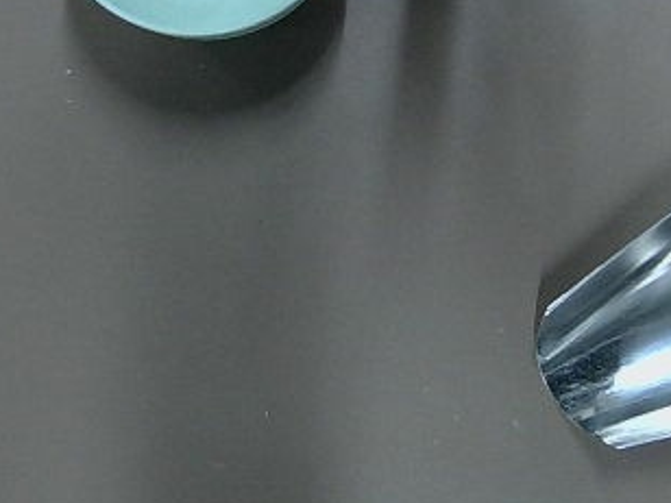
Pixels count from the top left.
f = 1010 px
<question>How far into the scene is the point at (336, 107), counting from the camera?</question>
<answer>47.7cm.</answer>
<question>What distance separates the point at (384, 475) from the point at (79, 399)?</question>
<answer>14.6cm.</answer>
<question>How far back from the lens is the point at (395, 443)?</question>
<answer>46.4cm.</answer>
